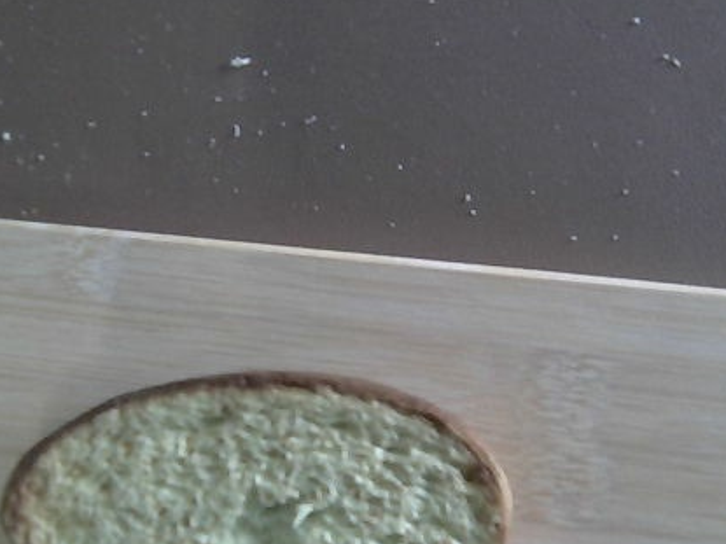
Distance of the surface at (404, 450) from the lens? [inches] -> About 6.3 in
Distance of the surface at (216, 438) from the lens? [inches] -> About 6.5 in
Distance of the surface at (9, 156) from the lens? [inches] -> About 8.3 in
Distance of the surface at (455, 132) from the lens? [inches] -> About 7.8 in
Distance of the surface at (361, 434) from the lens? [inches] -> About 6.4 in
